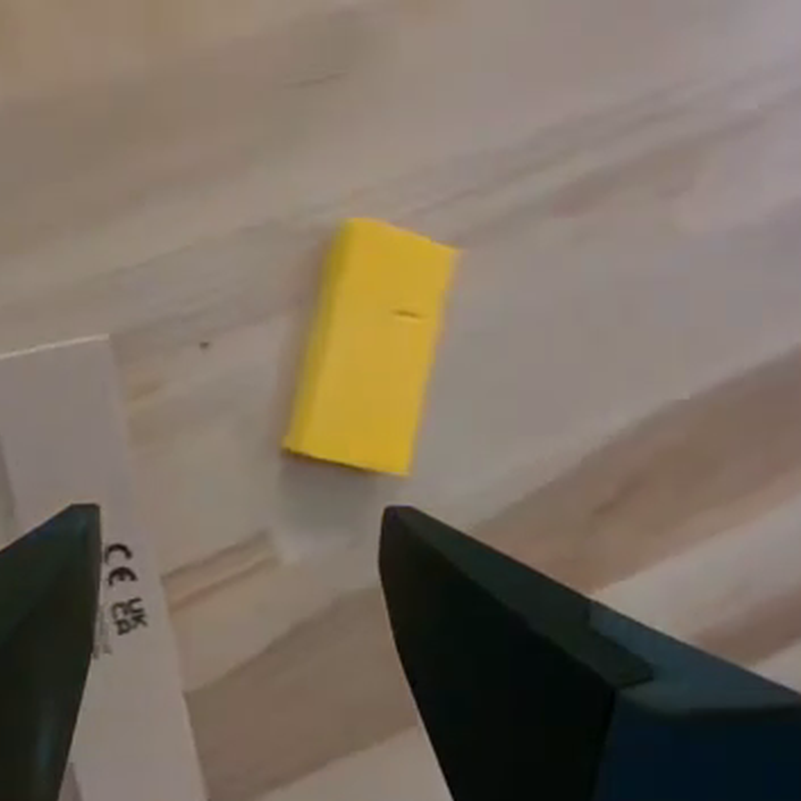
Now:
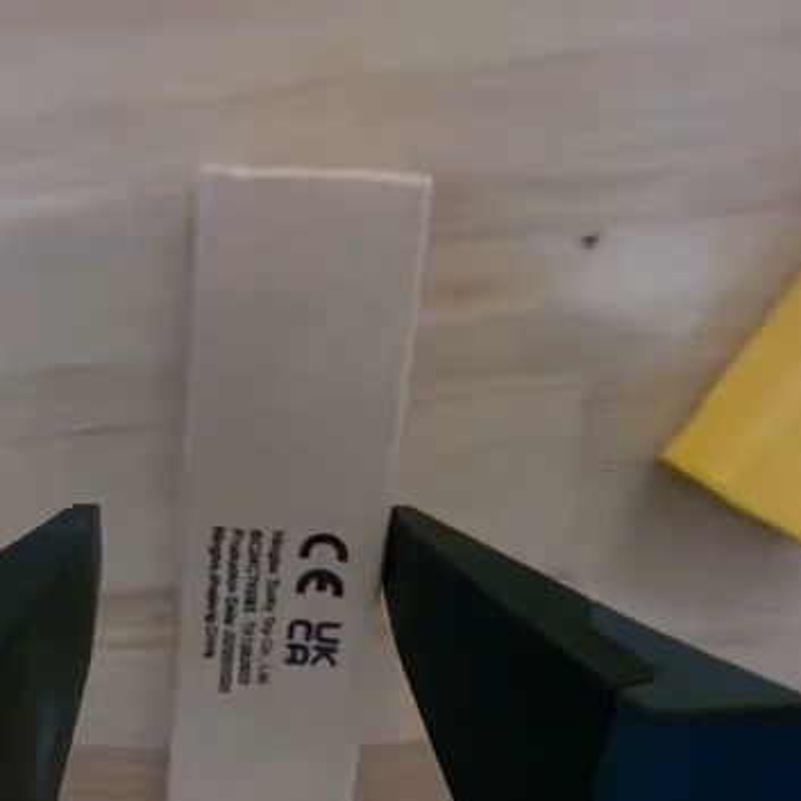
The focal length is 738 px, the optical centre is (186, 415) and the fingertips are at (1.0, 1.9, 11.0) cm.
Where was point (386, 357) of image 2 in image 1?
[114, 432]
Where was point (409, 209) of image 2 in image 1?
[101, 353]
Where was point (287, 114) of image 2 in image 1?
[15, 319]
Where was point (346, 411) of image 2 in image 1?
[102, 469]
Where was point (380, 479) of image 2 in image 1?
[136, 504]
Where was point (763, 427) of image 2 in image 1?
[315, 415]
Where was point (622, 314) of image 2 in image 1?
[236, 378]
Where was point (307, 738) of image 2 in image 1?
[147, 692]
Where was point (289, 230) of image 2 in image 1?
[35, 379]
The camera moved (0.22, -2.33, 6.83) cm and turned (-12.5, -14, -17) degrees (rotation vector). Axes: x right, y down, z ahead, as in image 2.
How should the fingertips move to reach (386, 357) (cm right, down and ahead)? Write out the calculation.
Same point in image 1: (114, 432)
Lens distortion: small
Corrected for the turn = (114, 432) rotated by (12.5, 14, 17) degrees = (316, 275)
Disparity in y = 275 - 357 = -82 px
Pixels from centre = 275 - 415 = -140 px
Depth = (focal length * move down - pixels from centre * move ahead) / disparity = (738 * (-2.33) - (-140) * 6.83) / (-82) = (-1719.54 - (-956.2)) / (-82) = -763.34 / (-82) = 9.3 cm
Right of the camera = (x - centre x) * depth / focal length = (386 - 186) * 9.3 / 738 = 2.5 cm
Down from the camera = (y - centre y) * depth / focal length = (357 - 415) * 9.3 / 738 = -0.7 cm
Offset = (right, down, depth) - fingertips = (2.5, -0.7, 9.3) - (1.0, 1.9, 11.0) = (1.5, -2.6, -1.7) cm
Would closing now pinch that exact spot? no
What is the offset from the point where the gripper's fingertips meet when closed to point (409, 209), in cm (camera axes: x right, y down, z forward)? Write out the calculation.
Same point in image 1: (101, 353)
Lens distortion: small
Corrected for the turn = (101, 353) rotated by (12.5, 14, 17) degrees = (328, 190)
Disparity in x = 328 - 409 = -81 px
Pixels from centre = 328 - 186 = 142 px
Depth = (focal length * move right - pixels from centre * move ahead) / disparity = (738 * 0.22 - 142 * 6.83) / (-81) = (162.36 - 969.86) / (-81) = -807.5 / (-81) = 10.0 cm
Right of the camera = (x - centre x) * depth / focal length = (409 - 186) * 10.0 / 738 = 3.0 cm
Down from the camera = (y - centre y) * depth / focal length = (209 - 415) * 10.0 / 738 = -2.8 cm
Offset = (right, down, depth) - fingertips = (3.0, -2.8, 10.0) - (1.0, 1.9, 11.0) = (2.0, -4.7, -1.0) cm
Would closing now pinch that exact spot? no
